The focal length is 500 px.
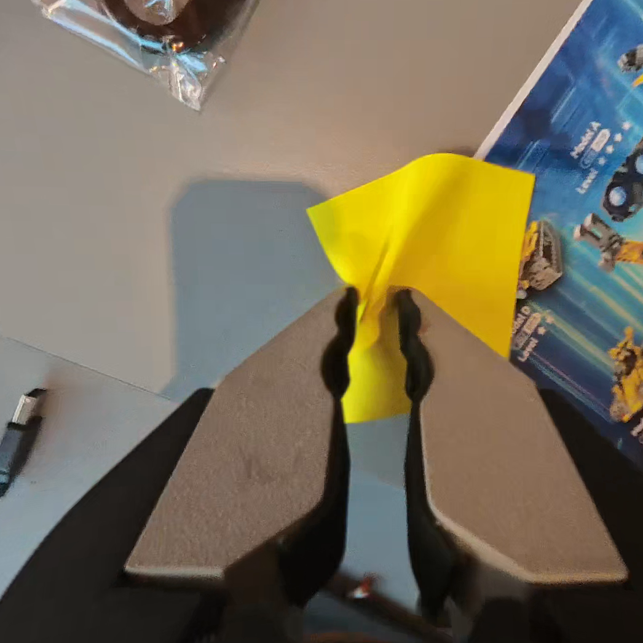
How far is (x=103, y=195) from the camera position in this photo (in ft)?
0.481

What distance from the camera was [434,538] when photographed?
0.222 ft

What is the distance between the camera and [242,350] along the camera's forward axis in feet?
0.508

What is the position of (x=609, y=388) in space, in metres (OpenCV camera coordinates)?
(0.101, 0.024, 0.160)

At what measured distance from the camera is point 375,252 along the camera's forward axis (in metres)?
0.145

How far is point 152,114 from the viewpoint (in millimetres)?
145

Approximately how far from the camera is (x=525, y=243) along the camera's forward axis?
0.153m

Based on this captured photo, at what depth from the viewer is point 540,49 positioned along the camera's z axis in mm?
147

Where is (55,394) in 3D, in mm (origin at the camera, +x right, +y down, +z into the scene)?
(-114, 33, 232)

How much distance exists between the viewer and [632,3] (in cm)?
14.5

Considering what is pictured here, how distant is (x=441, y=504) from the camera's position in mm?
70

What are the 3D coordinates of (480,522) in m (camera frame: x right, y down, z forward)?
(0.023, 0.029, 0.067)
